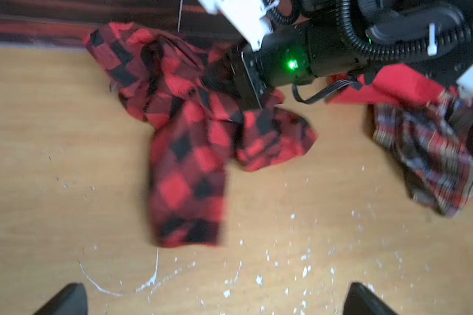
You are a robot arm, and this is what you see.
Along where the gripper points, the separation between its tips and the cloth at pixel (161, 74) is 0.36 metres.
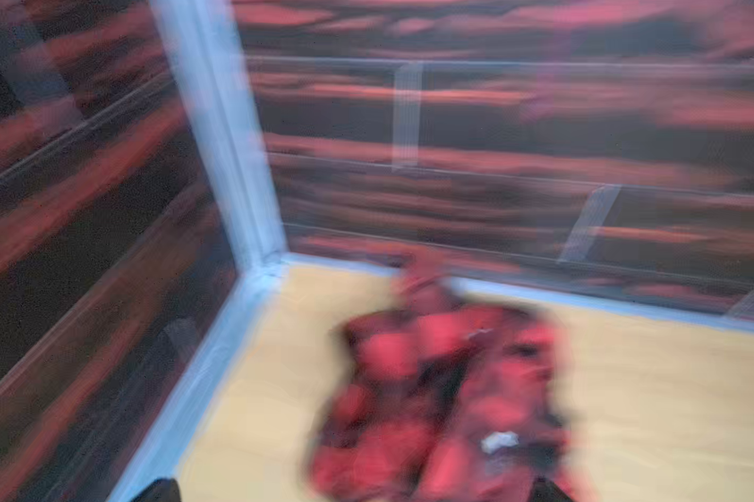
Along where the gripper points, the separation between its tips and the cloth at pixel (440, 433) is 0.15 metres.
